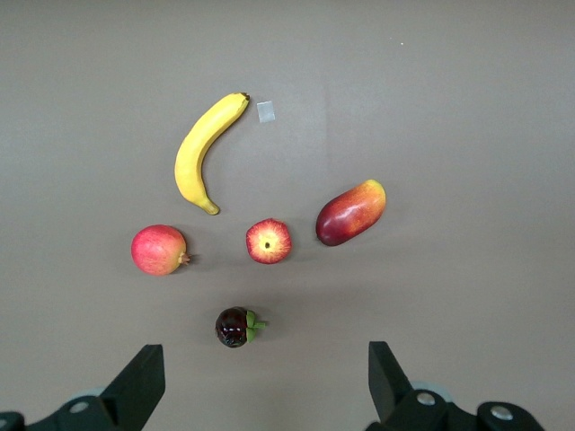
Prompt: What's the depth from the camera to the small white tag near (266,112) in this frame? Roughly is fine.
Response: ~54 centimeters

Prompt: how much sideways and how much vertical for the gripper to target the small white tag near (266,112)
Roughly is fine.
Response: 3 centimeters left and 19 centimeters up

